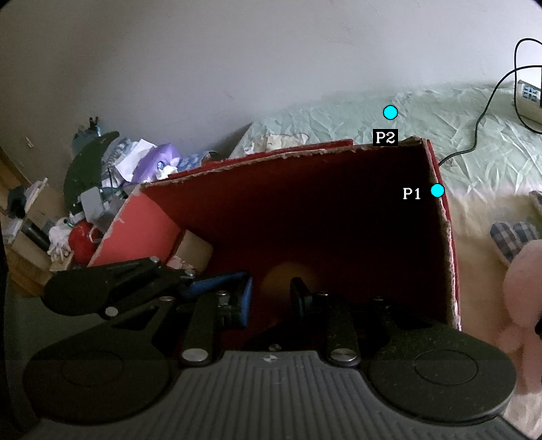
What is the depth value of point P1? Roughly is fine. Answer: Around 102 millimetres.
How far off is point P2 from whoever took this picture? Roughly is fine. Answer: Approximately 382 millimetres.
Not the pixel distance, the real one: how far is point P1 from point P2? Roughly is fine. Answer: Somewhere around 354 millimetres.
